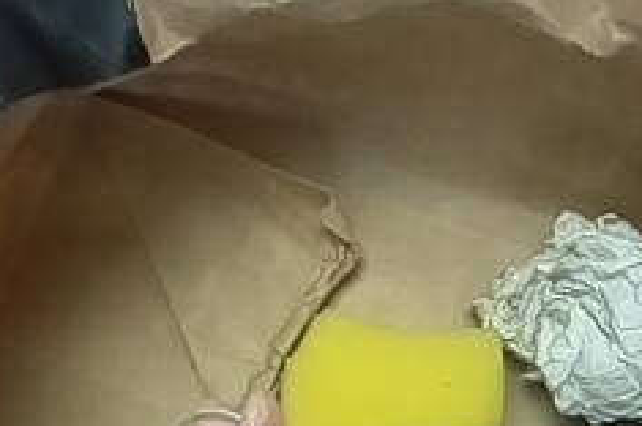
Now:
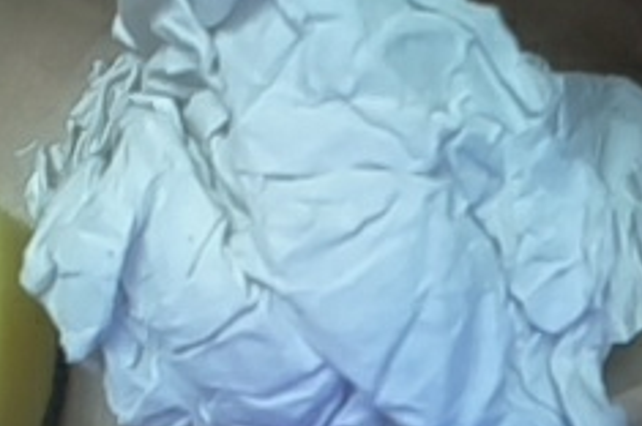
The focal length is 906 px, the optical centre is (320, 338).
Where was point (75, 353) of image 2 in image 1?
[556, 386]
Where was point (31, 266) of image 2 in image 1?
[542, 358]
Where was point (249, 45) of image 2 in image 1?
[615, 287]
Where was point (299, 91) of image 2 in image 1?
[634, 302]
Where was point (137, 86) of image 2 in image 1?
[553, 290]
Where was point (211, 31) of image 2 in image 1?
[600, 281]
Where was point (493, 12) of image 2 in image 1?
out of view
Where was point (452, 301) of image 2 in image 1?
out of view
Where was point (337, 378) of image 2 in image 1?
out of view
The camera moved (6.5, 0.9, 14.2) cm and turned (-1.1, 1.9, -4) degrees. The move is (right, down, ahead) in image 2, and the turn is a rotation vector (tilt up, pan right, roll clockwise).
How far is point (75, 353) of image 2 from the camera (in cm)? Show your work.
Match in image 1: (556, 386)
Lens distortion: small
With the camera's turn undone = (556, 386) rotated by (1.1, -1.9, 4) degrees = (521, 383)
Parallax in x = 521 - 75 = 446 px
Pixels from centre = 521 - 320 = 201 px
Depth = (focal length * move right - pixels from centre * move ahead) / parallax = (906 * 6.5 - 201 * 14.2) / 446 = (5889 - 2854.2) / 446 = 3034.8 / 446 = 6.8 cm
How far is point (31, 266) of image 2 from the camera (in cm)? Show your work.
Match in image 1: (542, 358)
Lens distortion: small
With the camera's turn undone = (542, 358) rotated by (1.1, -1.9, 4) degrees = (509, 355)
Parallax in x = 509 - 31 = 478 px
Pixels from centre = 509 - 320 = 189 px
Depth = (focal length * move right - pixels from centre * move ahead) / parallax = (906 * 6.5 - 189 * 14.2) / 478 = (5889 - 2683.8) / 478 = 3205.2 / 478 = 6.7 cm
